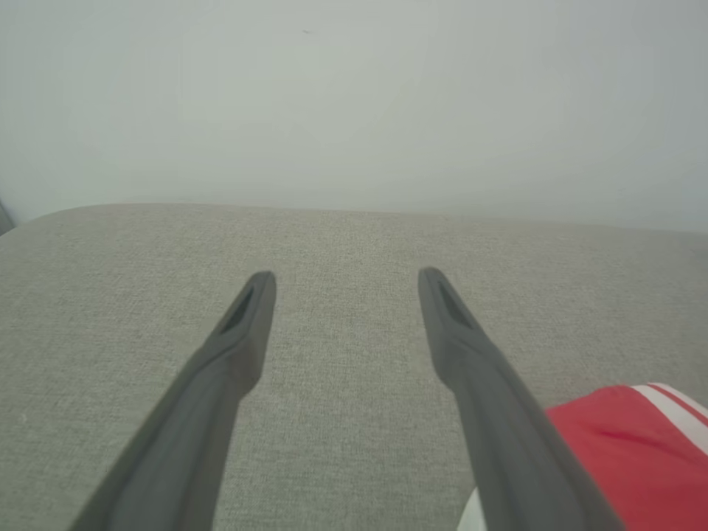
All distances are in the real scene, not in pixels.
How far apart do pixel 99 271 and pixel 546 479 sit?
1.116ft

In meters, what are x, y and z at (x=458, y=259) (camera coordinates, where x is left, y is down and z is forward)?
(-0.092, -0.006, 0.317)

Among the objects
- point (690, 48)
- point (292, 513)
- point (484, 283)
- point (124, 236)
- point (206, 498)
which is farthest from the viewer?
point (690, 48)

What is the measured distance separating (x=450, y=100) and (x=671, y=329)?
0.37 m

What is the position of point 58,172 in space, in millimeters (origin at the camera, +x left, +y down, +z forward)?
(483, -151, 582)

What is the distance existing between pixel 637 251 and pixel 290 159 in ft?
1.48

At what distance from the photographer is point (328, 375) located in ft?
0.71

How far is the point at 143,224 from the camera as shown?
369mm

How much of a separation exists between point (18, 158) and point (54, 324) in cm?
51.6

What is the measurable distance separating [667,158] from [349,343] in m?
0.58

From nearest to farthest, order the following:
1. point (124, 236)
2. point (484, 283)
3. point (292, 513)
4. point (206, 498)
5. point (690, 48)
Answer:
point (206, 498) → point (292, 513) → point (484, 283) → point (124, 236) → point (690, 48)

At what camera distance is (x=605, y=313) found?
26.2 cm

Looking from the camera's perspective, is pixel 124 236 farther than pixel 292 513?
Yes

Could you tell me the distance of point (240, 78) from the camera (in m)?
0.48

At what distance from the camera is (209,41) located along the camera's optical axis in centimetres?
45.7

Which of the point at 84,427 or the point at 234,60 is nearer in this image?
the point at 84,427

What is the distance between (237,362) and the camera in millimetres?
77

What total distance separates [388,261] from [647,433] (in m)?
0.20

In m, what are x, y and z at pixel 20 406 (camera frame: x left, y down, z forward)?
(0.186, 0.079, 0.199)

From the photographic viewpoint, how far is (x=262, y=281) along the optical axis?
0.316 feet

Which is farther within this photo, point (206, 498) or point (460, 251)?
point (460, 251)

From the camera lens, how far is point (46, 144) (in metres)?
0.56

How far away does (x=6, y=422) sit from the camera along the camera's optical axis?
192 millimetres
